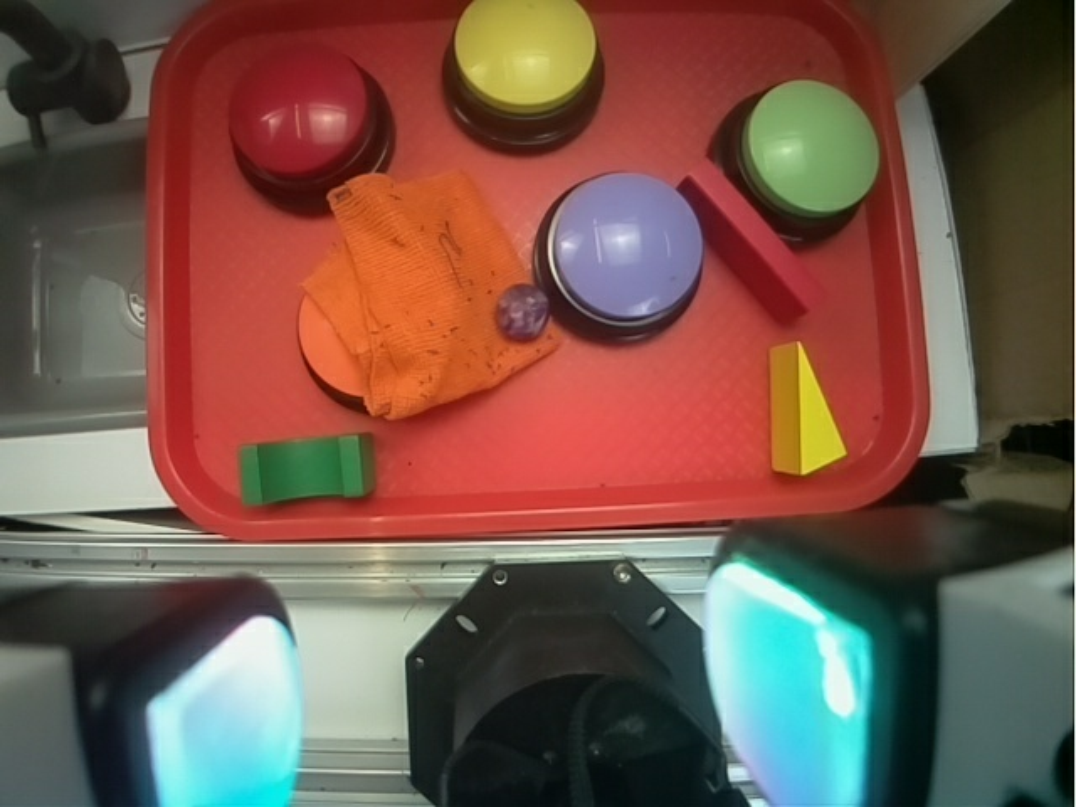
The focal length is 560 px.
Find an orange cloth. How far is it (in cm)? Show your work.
Pixel: (422, 286)
Edges: (361, 176), (473, 391)
Apparent span = √((473 - 361)² + (391 - 176)²) = 242 px
Actual span ≈ 10.4 cm
Depth = focal length · actual span / apparent span = 560 · 10.4 / 242 = 24.1 cm
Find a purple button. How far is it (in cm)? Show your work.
Pixel: (622, 251)
Edges: (562, 198), (687, 303)
Apparent span = √((687 - 562)² + (303 - 198)²) = 163 px
Actual span ≈ 7.8 cm
Depth = focal length · actual span / apparent span = 560 · 7.8 / 163 = 26.8 cm
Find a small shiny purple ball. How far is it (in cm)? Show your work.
Pixel: (523, 310)
Edges: (522, 284), (522, 342)
Apparent span = 342 - 284 = 58 px
Actual span ≈ 2.7 cm
Depth = focal length · actual span / apparent span = 560 · 2.7 / 58 = 26.1 cm
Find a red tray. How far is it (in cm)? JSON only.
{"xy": [506, 456], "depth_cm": 28.6}
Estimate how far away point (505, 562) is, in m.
0.27
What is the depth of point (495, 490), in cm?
28.5
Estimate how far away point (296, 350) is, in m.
0.29
